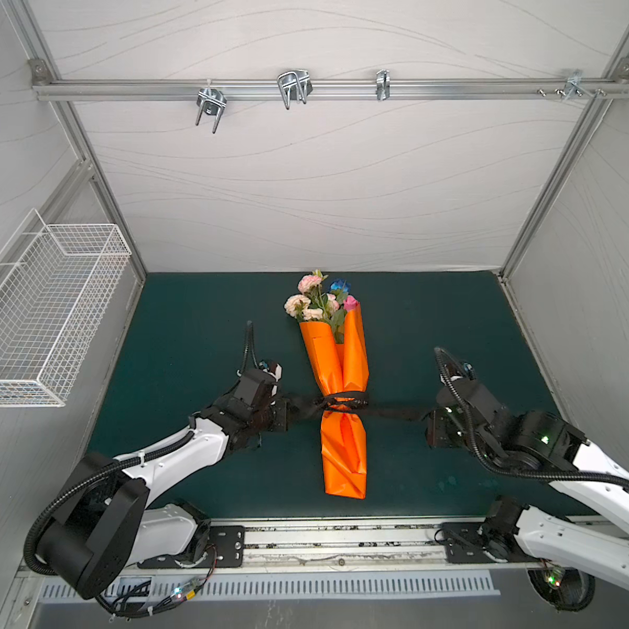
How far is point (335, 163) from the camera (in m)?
0.980
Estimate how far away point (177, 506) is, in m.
0.662
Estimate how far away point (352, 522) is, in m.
0.788
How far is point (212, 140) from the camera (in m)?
0.933
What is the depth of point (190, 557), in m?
0.664
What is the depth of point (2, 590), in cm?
70.6
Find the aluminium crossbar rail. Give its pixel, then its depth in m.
(44, 89), 0.787 m
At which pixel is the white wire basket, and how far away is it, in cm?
(24, 334), 69.6 cm
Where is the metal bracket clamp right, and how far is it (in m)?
(573, 84), 0.783 m
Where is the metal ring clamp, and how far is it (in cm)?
(382, 90), 79.8 cm
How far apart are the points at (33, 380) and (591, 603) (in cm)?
101.3
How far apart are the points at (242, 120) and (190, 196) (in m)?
0.264
